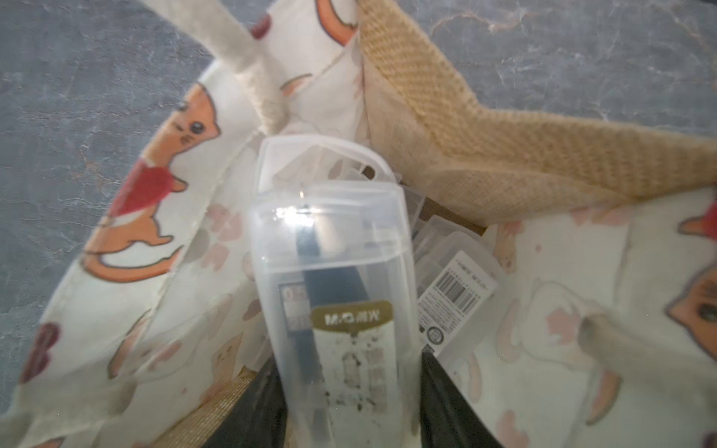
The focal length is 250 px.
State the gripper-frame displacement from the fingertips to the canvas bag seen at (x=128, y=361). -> 0.085 m to the left, 0.002 m up, 0.000 m back
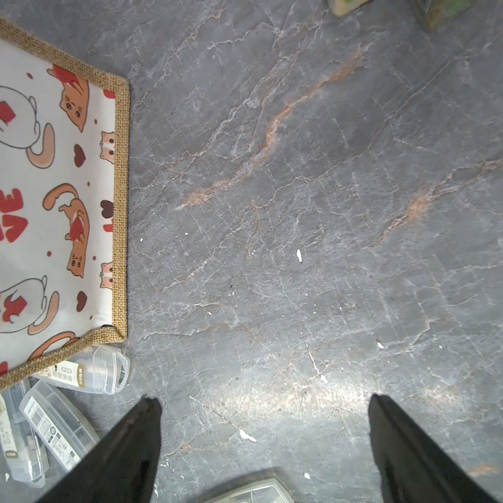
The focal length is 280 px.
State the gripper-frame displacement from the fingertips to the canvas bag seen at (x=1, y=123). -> 0.151 m to the left, 0.077 m up, 0.108 m forward
